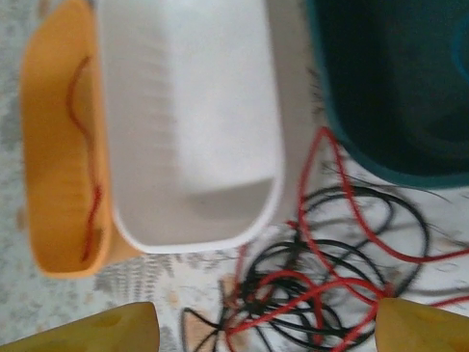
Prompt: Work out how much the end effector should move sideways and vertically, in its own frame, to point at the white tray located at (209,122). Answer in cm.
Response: Left: 4.4 cm; down: 2.0 cm.

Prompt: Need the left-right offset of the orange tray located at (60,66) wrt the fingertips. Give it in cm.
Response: Left: 22.1 cm.

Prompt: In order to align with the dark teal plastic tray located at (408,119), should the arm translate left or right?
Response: Right.

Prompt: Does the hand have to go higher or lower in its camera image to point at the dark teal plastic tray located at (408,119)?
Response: Up.

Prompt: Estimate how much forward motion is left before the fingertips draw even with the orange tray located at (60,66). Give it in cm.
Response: 35.5 cm.

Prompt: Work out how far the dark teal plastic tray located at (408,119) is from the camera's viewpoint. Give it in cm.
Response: 21.0 cm.

